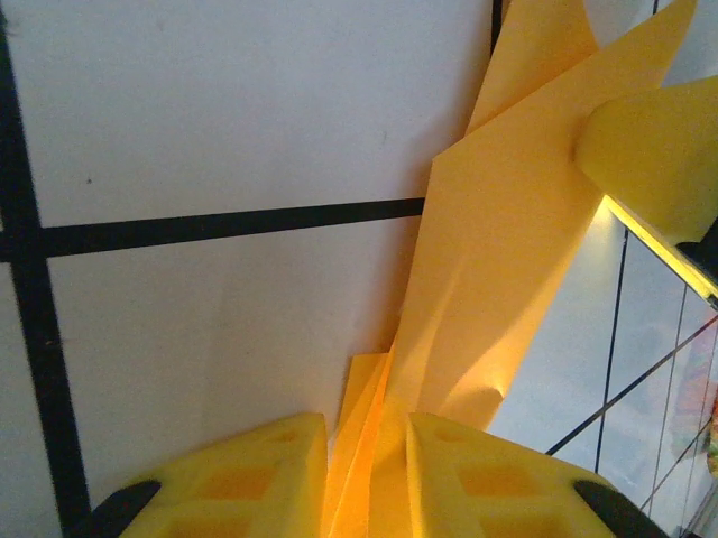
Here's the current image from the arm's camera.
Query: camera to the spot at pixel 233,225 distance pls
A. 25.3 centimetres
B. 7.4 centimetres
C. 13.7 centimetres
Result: B. 7.4 centimetres
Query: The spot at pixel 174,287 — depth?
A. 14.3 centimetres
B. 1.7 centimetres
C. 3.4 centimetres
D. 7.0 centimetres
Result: D. 7.0 centimetres
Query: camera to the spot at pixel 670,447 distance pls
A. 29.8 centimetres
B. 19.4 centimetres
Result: A. 29.8 centimetres
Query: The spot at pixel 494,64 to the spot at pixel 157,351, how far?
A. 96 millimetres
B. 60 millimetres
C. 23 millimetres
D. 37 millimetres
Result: A. 96 millimetres
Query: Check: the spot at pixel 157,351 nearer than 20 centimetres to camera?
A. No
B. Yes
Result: B. Yes
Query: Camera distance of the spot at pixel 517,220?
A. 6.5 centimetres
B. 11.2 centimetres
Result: B. 11.2 centimetres
